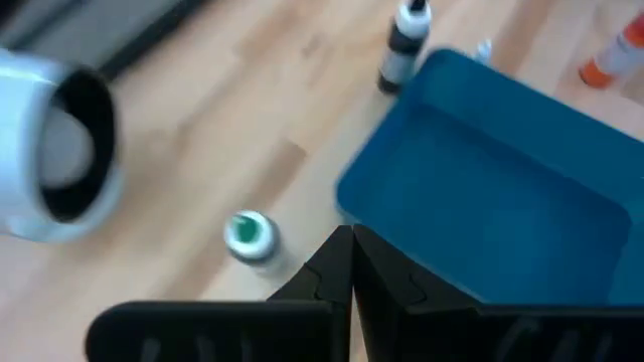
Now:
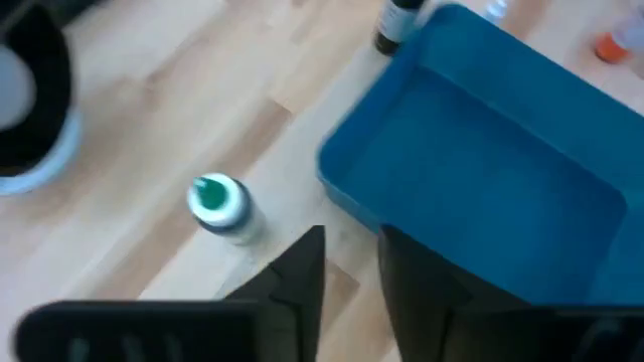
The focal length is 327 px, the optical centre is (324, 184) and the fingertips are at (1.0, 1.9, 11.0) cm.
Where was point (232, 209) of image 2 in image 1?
[263, 242]
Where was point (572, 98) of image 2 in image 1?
[562, 124]
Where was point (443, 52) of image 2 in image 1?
[441, 90]
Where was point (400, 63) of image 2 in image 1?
[404, 104]
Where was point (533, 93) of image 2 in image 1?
[527, 122]
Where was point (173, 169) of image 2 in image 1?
[203, 210]
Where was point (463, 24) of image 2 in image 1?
[456, 66]
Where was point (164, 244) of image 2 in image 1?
[198, 279]
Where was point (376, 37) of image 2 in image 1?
[379, 80]
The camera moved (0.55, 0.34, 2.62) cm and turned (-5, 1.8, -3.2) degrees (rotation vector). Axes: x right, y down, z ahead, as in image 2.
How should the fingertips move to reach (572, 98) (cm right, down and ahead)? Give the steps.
Same point in image 1: (562, 124)
Lens distortion: small, but there's too little parallax to triangulate reliably
Depth ~ 25.6 cm
Right of the camera ~ 19.7 cm
Down from the camera ~ -6.8 cm
From the fingertips = (right, down, depth) - fingertips = (19.7, -6.8, 25.6) - (1.0, 1.9, 11.0) = (18.7, -8.7, 14.6) cm
Would closing now pinch that exact spot? no
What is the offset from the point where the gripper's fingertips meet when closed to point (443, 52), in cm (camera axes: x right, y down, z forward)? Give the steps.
Same point in image 1: (441, 90)
Lens distortion: small
Without the rotation = (441, 90) rotated by (5, -1.8, 3.2) degrees = (439, 66)
Disparity in y = 66 - 52 = 14 px
Pixels from centre = 66 - 184 = -118 px
Depth = (focal length * move down - pixels from centre * move ahead) / disparity = (327 * 0.34 - (-118) * 2.62) / 14 = (111.18 - (-309.16)) / 14 = 420.34 / 14 = 30.0 cm
Right of the camera = (x - centre x) * depth / focal length = (443 - 324) * 30.0 / 327 = 10.9 cm
Down from the camera = (y - centre y) * depth / focal length = (52 - 184) * 30.0 / 327 = -12.1 cm
From the fingertips = (right, down, depth) - fingertips = (10.9, -12.1, 30.0) - (1.0, 1.9, 11.0) = (9.9, -14.0, 19.0) cm
Would closing now pinch that exact spot? no
